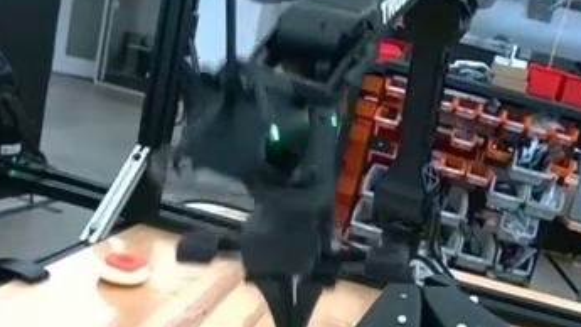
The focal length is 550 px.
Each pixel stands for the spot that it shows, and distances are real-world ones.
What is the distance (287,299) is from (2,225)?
113.42 inches

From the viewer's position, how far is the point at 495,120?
2.19 meters

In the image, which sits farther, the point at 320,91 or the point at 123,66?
the point at 123,66

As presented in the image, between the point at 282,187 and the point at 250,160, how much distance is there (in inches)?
1.56

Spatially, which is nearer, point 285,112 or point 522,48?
point 285,112

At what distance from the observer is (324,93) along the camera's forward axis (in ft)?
1.24

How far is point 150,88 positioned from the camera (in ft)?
2.52

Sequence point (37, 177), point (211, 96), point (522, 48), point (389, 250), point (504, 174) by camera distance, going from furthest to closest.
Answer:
1. point (522, 48)
2. point (504, 174)
3. point (37, 177)
4. point (389, 250)
5. point (211, 96)

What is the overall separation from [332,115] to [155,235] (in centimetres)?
43.4

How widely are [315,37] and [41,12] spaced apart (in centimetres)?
305.4

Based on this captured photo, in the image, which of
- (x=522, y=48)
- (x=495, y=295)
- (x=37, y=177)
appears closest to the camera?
(x=495, y=295)

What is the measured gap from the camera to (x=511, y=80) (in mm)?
2173

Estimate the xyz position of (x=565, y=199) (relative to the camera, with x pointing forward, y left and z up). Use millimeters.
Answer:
(2147, -1154, -149)

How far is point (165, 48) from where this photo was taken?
2.469 feet

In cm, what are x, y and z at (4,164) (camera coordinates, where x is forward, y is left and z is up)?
(86.9, 41.9, -0.4)

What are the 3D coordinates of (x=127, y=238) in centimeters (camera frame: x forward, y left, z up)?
(72.5, 20.6, -9.7)

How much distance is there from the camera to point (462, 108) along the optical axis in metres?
2.26

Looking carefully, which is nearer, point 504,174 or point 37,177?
point 37,177

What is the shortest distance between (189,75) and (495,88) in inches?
69.06

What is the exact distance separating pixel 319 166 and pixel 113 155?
128.54 inches

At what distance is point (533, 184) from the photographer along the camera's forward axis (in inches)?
84.26

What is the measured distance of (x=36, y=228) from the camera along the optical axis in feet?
9.69

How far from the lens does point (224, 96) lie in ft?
1.15
